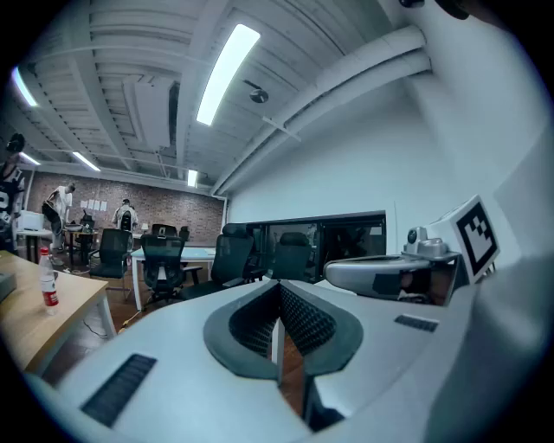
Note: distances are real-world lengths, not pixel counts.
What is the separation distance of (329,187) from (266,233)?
6.463 feet

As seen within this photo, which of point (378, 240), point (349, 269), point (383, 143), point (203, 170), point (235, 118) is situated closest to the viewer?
point (349, 269)

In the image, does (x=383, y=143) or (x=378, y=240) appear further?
(x=378, y=240)

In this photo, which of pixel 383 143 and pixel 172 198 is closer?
pixel 383 143

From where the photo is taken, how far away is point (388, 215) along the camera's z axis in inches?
39.43

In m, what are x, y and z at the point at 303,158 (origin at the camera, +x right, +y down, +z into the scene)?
(0.408, -0.941, 1.948)

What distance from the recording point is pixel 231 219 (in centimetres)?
407.3

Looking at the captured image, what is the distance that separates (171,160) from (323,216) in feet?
11.942

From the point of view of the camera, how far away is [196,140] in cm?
217.2

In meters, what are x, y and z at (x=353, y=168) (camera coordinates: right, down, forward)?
(0.866, -0.569, 1.319)

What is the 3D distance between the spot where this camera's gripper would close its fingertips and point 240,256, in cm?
132.1

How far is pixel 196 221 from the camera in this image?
3893 millimetres

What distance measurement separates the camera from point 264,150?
1944mm

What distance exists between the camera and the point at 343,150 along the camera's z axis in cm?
143.2

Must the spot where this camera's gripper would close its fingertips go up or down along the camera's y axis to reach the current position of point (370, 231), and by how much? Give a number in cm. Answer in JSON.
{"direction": "down", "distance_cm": 11.3}

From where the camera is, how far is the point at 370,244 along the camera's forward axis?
141.2 cm

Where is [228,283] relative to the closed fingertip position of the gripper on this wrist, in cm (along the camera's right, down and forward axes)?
(-39.2, 46.5, 82.6)

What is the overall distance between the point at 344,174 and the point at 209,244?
4342 millimetres

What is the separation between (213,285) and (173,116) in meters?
2.504

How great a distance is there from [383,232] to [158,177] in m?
5.119

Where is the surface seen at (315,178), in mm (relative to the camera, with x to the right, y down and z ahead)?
(524, -545, 1730)

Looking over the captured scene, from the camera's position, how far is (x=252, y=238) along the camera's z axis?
1.371 metres

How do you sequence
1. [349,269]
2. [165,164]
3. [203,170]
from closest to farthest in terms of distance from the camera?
[349,269] < [165,164] < [203,170]

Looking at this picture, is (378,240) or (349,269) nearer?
(349,269)

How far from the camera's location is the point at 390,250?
940 mm

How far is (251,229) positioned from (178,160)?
249.5cm

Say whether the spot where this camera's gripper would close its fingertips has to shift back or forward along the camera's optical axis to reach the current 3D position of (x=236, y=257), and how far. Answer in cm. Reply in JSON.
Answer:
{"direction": "forward", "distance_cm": 121.4}
